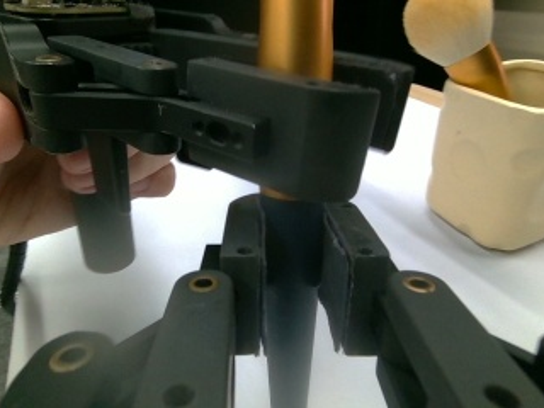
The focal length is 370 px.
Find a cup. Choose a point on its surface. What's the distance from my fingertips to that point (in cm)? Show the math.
Where the fingertips would meet: pixel (286, 225), depth ≈ 11.2 cm
Cup: pixel (522, 148), depth ≈ 21.3 cm
Forward = object depth − fingertip depth = 21.3 − 11.2 = 10.1 cm
Right of the fingertips ≈ 14.5 cm
Down from the fingertips ≈ -3.8 cm
Straight-line distance = √(forward² + right² + down²) = √(10.1² + 14.5² + (-3.8)²) = 18.1 cm
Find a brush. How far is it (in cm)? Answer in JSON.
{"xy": [447, 24], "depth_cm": 22.0}
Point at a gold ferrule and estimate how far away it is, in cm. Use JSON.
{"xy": [476, 72], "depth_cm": 23.5}
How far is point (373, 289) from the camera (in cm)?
7.2
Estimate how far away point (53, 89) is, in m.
0.083
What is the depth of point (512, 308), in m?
0.225
